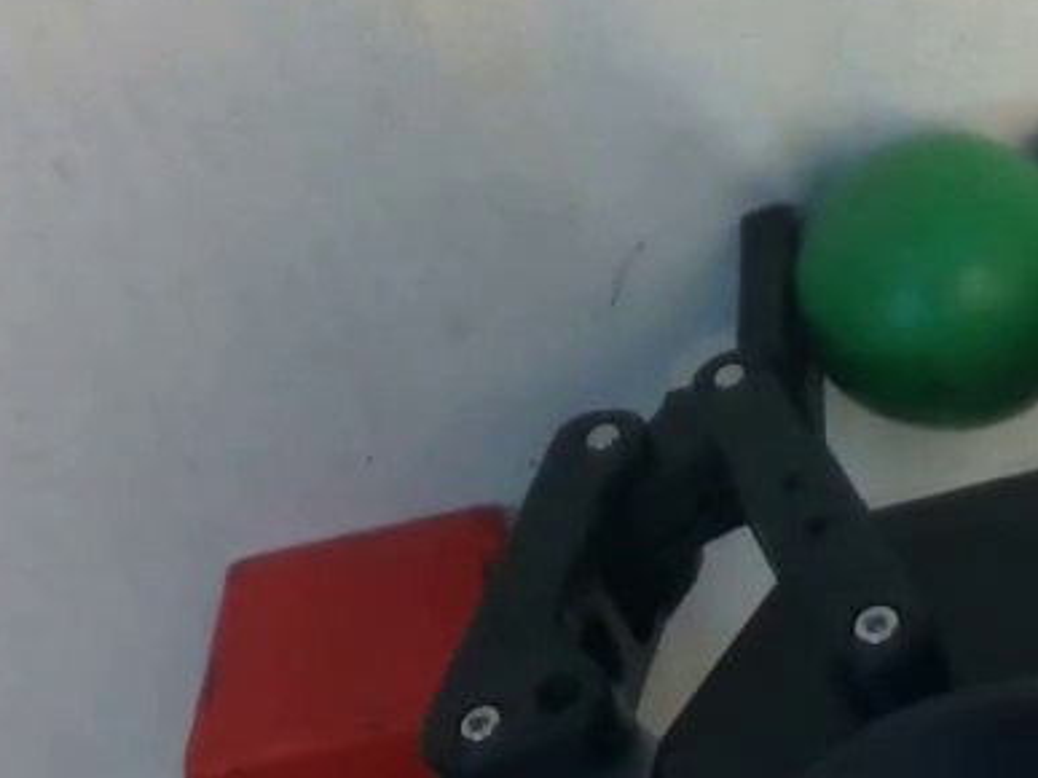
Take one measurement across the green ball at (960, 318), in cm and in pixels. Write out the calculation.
Actual size ~ 4.1 cm
Opposite edges: (902, 144), (994, 419)
Apparent size = sqrt((994 - 902)**2 + (419 - 144)**2) = 290 px
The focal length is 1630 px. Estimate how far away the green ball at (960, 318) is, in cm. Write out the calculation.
Distance = focal length * actual size / apparent size = 1630 * 4.1 / 290 = 23.0 cm
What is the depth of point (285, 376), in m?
0.268
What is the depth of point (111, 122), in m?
0.237
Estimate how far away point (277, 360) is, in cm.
26.6
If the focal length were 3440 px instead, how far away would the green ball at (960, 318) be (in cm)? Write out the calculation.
Distance = focal length * actual size / apparent size = 3440 * 4.1 / 290 = 48.6 cm
